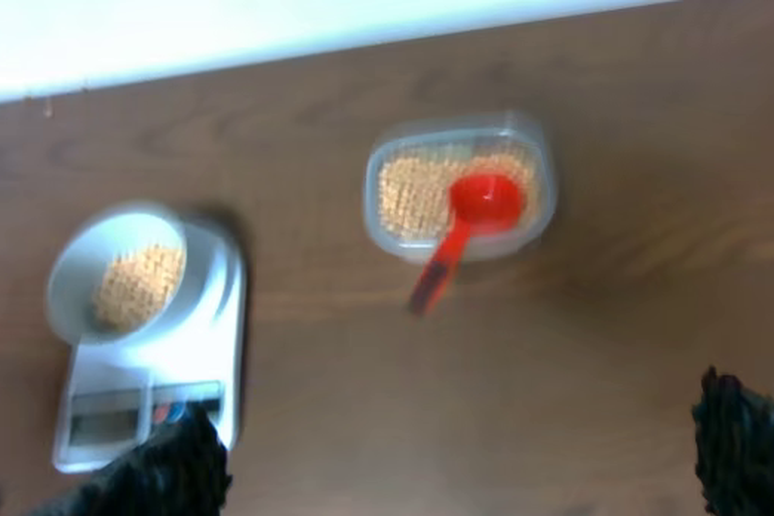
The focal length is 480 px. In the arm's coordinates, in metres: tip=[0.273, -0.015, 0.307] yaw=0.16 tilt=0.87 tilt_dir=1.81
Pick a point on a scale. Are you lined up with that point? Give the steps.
Scale: pixel (135, 380)
Spot straight below the gripper: (479, 475)
Error right in the picture ≈ -0.298 m
Error up in the picture ≈ 0.074 m
Picture right, in the arm's axes = (cos(yaw), sin(yaw)) = (cos(0.16), sin(0.16)) = (0.987, 0.159)
Picture up, in the arm's axes = (-sin(yaw), cos(yaw)) = (-0.159, 0.987)
Move = error right × picture right + error up × picture up = -0.298 × (0.987, 0.159) + 0.074 × (-0.159, 0.987) = (-0.306, 0.026) m
Goal = tip + move = (0.273, -0.015) + (-0.306, 0.026) = (-0.033, 0.011) m
Length of the move = √((-0.306)² + 0.026²) = 0.307 m
Lined up (within 0.02 m)? 0.307 ≥ 0.02, so no
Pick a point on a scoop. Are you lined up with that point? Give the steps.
Scoop: pixel (484, 193)
Spot straight below the gripper: (479, 475)
Error right in the picture ≈ 0.011 m
Error up in the picture ≈ 0.225 m
Picture right, in the arm's axes = (cos(yaw), sin(yaw)) = (cos(0.16), sin(0.16)) = (0.987, 0.159)
Picture up, in the arm's axes = (-sin(yaw), cos(yaw)) = (-0.159, 0.987)
Move = error right × picture right + error up × picture up = 0.011 × (0.987, 0.159) + 0.225 × (-0.159, 0.987) = (-0.025, 0.224) m
Goal = tip + move = (0.273, -0.015) + (-0.025, 0.224) = (0.248, 0.209) m
Length of the move = √((-0.025)² + 0.224²) = 0.225 m
Lined up (within 0.02 m)? 0.225 ≥ 0.02, so no
